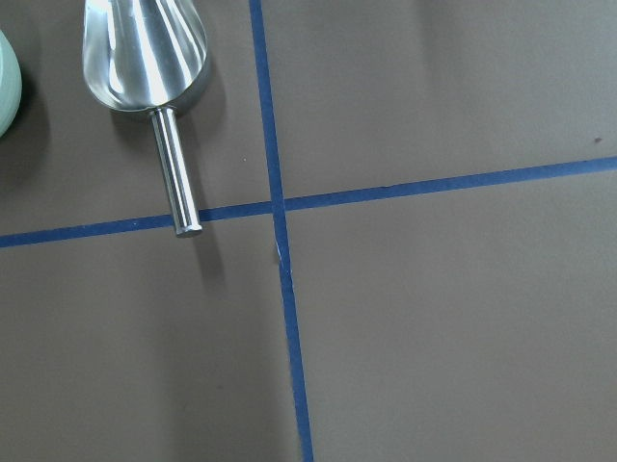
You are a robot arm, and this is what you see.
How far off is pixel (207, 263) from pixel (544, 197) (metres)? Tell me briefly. Just about 0.273 m.
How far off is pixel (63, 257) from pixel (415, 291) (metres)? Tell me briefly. Just about 0.288 m.
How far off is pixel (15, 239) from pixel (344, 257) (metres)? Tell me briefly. Just about 0.273 m.
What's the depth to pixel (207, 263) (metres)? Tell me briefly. The camera is 0.361 m from pixel (207, 263).
